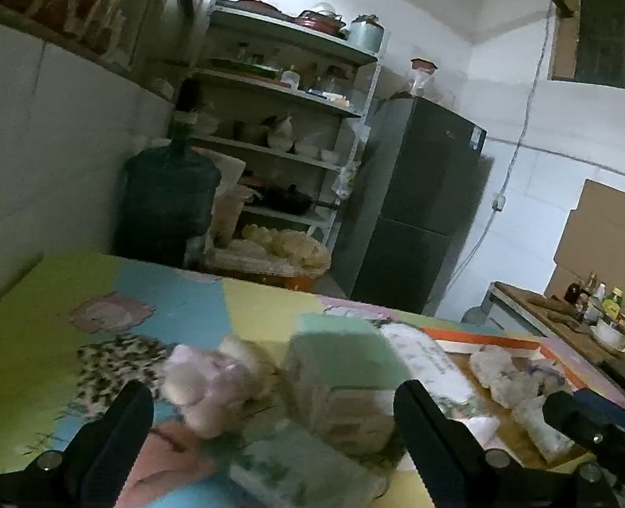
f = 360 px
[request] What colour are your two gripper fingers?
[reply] Your gripper fingers are black.
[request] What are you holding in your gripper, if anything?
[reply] Nothing that can be seen.
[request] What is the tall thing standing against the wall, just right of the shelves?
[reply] A refrigerator.
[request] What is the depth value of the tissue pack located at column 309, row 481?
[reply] 0.17 metres
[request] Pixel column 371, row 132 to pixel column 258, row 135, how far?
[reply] 0.78 metres
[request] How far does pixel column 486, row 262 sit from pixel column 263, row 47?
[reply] 1.91 metres
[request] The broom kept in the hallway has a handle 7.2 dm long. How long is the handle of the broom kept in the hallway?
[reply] 7.2 dm.
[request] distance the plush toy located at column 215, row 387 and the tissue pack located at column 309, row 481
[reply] 0.08 metres
